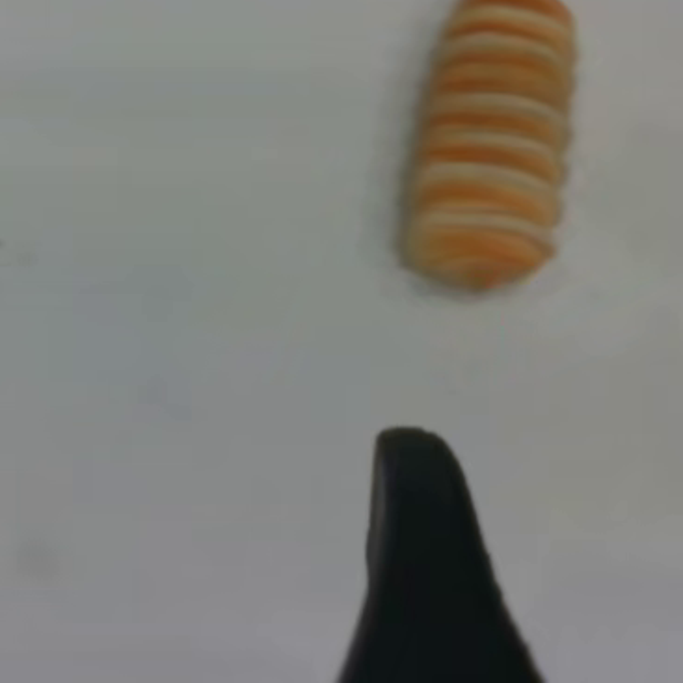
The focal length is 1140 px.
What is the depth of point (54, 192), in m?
0.495
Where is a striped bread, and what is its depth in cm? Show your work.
Position in the image: (482, 203)
Endpoints: (420, 125), (564, 146)
Span in pixels = sqrt((564 - 420)**2 + (146 - 125)**2) = 146 px
Real span ~ 5.9 cm
Distance from the camera = focal length * real span / span in pixels = 1140 * 5.9 / 146 = 46.1 cm
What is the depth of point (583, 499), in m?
0.447
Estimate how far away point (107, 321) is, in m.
0.470
